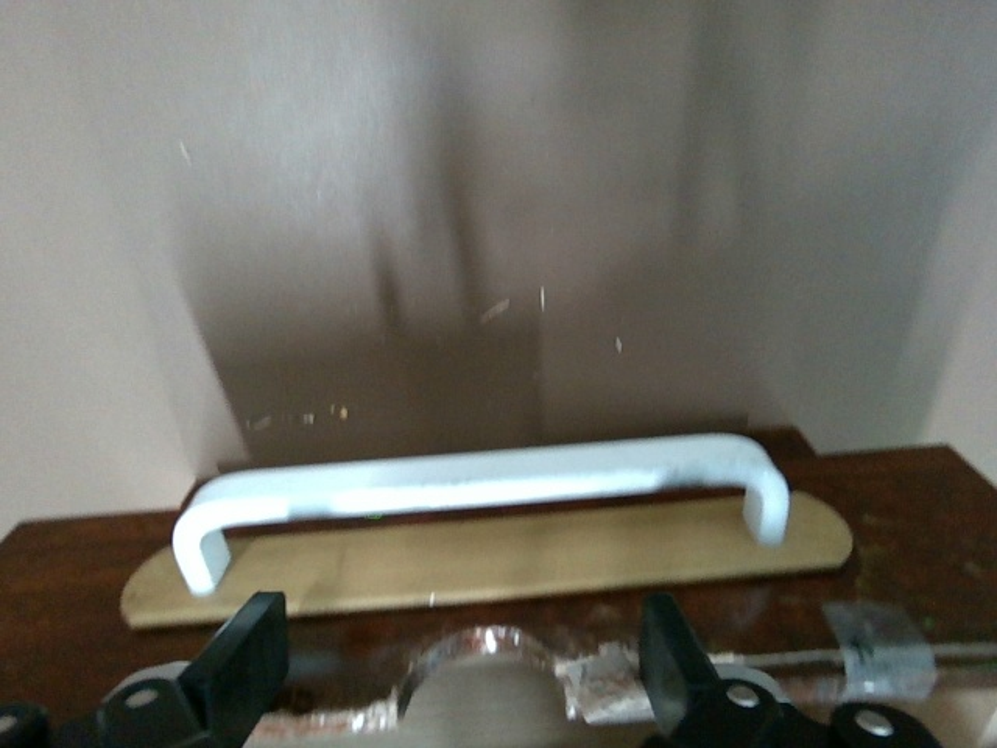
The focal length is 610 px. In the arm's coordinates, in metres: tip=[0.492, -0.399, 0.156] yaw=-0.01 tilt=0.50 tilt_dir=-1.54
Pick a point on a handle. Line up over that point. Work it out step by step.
Handle: at (482, 485)
Going straight down, the gripper lands at: (468, 506)
Gap right in the image ≈ 0.005 m
Gap up in the image ≈ 0.008 m
Image right, in the arm's axes = (cos(yaw), sin(yaw)) = (cos(-0.01), sin(-0.01)) = (1.000, -0.010)
Image up, in the arm's axes = (-sin(yaw), cos(yaw)) = (0.010, 1.000)
Move = gap right × image right + gap up × image up = 0.005 × (1.000, -0.010) + 0.008 × (0.010, 1.000) = (0.005, 0.008) m
Target = tip + move = (0.492, -0.399) + (0.005, 0.008) = (0.497, -0.391) m
Length of the move = √(0.005² + 0.008²) = 0.009 m
Lined up to begin with (within 0.02 m)? 0.009 < 0.02, so yes
